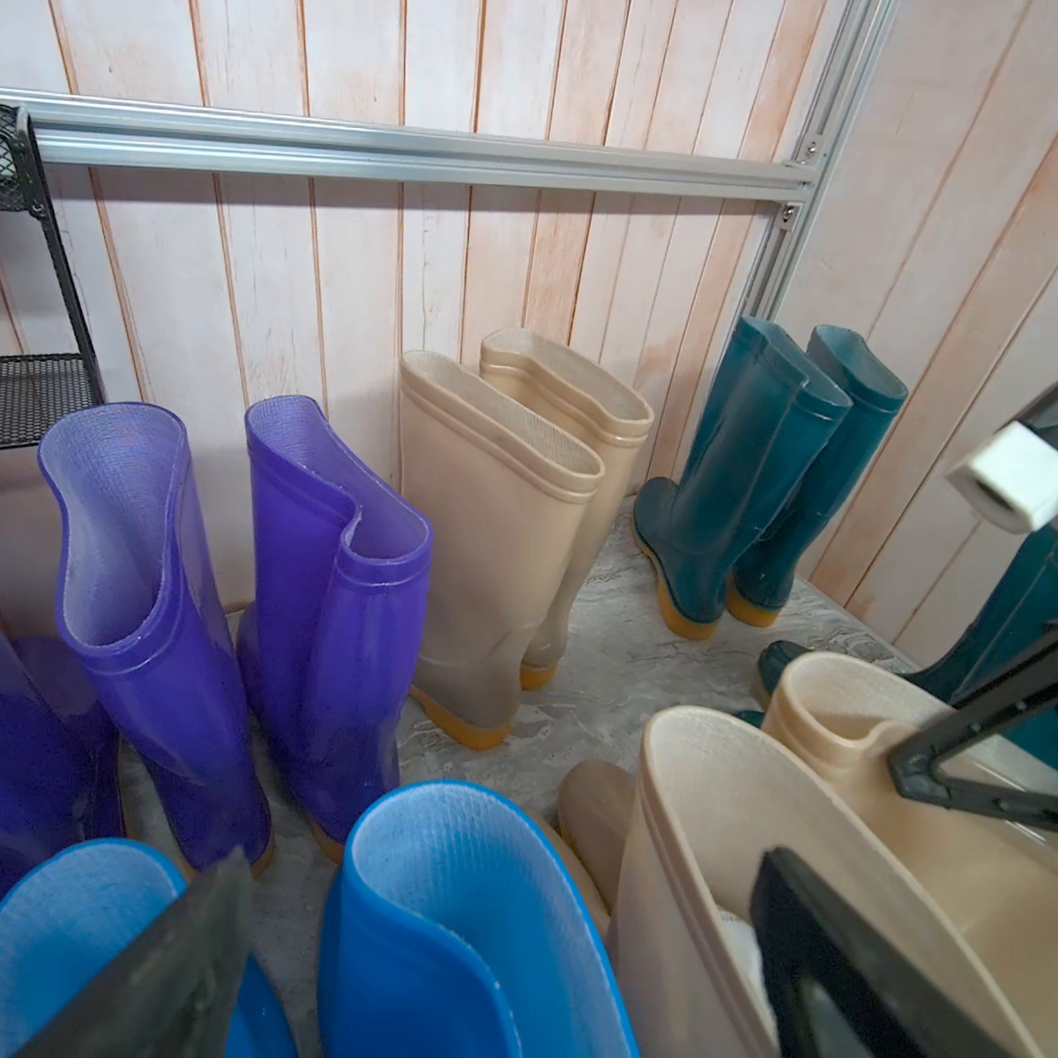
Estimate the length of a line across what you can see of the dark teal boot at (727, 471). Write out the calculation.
Real size ≈ 25.0 cm
Edge pixels: (658, 585), (801, 353)
Apparent size = √((801 − 658)² + (585 − 353)²) = 273 px
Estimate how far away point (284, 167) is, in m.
0.40
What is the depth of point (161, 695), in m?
0.23
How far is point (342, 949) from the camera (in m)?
0.16
